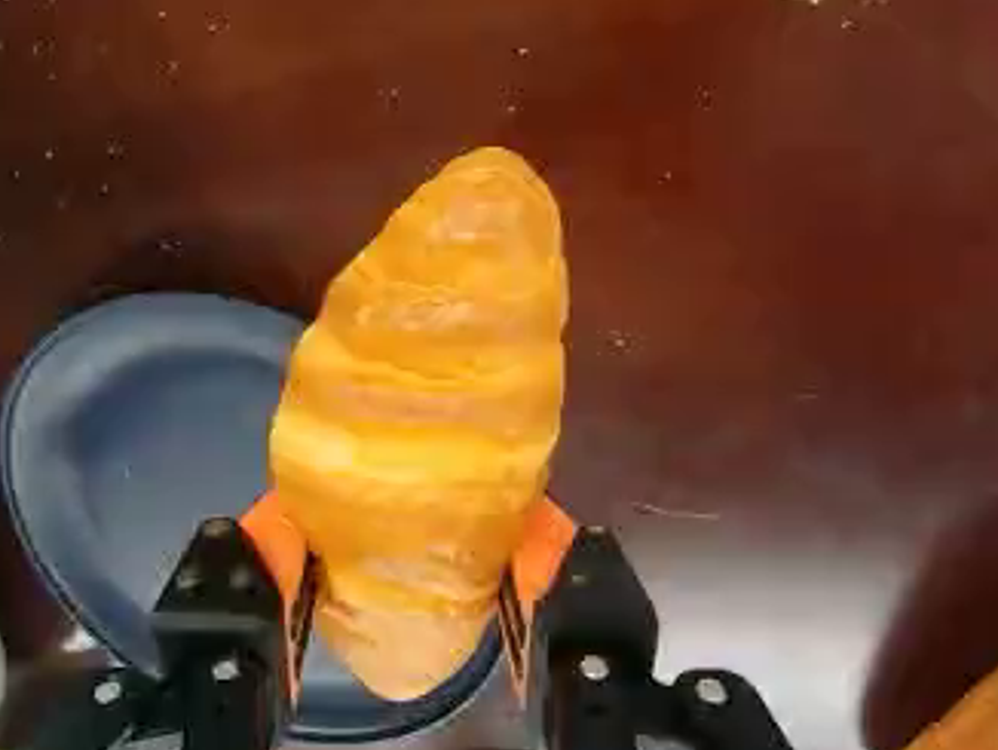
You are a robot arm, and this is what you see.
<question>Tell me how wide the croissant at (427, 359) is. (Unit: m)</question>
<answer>About 0.055 m.</answer>
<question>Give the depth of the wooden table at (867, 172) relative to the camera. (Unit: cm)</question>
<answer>Around 21.5 cm.</answer>
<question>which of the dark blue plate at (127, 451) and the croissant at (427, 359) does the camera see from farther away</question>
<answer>Looks like the dark blue plate.</answer>
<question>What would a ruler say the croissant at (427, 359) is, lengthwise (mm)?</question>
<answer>Roughly 117 mm at its longest.</answer>
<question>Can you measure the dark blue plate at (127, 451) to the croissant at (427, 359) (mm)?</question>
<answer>About 246 mm.</answer>
